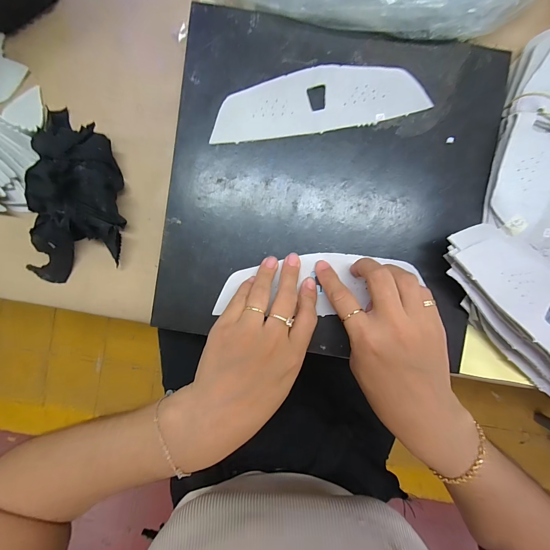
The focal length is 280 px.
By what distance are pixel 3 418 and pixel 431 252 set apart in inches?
58.84

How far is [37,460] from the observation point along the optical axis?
223 millimetres

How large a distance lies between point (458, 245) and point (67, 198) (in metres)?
0.336

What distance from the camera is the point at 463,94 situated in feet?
0.855

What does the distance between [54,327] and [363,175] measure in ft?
4.005

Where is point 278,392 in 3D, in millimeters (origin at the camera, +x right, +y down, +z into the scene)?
(3, 86, 207)

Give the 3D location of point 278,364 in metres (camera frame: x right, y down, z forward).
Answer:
(0.003, 0.066, 0.207)

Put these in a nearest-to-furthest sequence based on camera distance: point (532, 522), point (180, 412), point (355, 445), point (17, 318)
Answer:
point (180, 412) → point (532, 522) → point (355, 445) → point (17, 318)

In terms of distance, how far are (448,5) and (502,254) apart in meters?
0.212

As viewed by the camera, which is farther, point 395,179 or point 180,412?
point 395,179

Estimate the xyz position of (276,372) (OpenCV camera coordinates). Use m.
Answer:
(0.001, 0.071, 0.205)

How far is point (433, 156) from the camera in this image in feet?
0.870

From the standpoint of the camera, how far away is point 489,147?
0.871 feet

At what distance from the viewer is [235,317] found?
0.219m

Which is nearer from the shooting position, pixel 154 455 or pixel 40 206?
pixel 154 455

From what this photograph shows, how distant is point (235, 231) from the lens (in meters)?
0.268

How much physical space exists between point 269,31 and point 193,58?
0.244 ft

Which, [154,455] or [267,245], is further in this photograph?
[267,245]

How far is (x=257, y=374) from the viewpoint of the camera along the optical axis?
0.199 m

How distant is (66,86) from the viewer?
0.940ft

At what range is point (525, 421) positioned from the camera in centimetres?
102.3

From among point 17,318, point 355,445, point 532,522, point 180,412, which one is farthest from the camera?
point 17,318

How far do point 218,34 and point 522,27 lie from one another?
299 millimetres
